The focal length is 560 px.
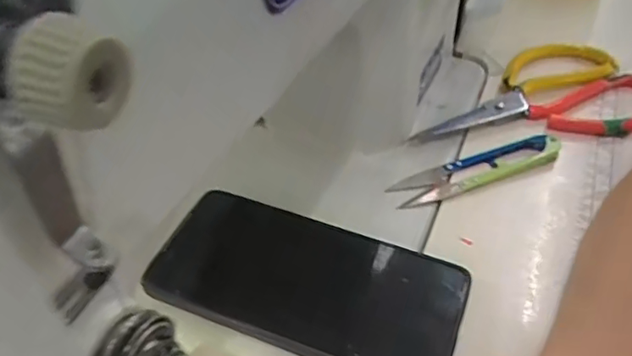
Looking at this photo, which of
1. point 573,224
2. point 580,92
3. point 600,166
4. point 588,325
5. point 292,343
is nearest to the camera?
point 588,325

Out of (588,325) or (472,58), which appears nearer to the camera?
(588,325)

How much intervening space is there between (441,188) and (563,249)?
0.260 ft

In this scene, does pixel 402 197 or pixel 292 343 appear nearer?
pixel 292 343

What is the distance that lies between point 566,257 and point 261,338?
179mm

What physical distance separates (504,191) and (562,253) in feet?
0.179

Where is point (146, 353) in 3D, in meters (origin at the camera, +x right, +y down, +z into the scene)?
(-0.043, 0.045, 0.142)

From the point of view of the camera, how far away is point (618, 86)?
0.446 metres

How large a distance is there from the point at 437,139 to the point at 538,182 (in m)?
0.072

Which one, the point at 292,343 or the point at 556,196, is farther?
the point at 556,196

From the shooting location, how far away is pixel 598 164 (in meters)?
0.375

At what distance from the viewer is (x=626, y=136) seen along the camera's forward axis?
398 millimetres

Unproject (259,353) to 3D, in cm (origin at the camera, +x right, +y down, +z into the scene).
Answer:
(-2.8, 8.7, 27.8)

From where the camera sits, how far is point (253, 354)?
27.8cm

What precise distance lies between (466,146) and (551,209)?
0.246ft

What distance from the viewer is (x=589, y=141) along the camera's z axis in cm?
39.3

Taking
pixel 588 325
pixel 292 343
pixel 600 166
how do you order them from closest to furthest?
pixel 588 325
pixel 292 343
pixel 600 166

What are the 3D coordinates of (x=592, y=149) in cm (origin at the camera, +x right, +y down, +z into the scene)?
(19.0, -2.0, 38.6)

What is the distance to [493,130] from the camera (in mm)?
405

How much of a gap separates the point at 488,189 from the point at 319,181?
108mm

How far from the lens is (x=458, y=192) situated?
35.6 cm

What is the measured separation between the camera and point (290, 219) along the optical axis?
1.093ft

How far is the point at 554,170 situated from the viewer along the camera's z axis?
376 mm
